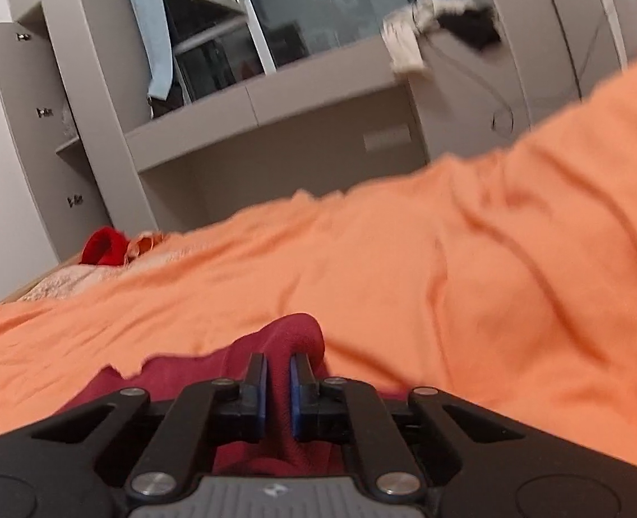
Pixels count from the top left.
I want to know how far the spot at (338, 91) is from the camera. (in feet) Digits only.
5.5
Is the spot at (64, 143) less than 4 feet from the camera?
no
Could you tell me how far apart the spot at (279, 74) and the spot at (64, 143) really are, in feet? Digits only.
4.5
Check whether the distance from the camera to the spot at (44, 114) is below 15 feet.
yes
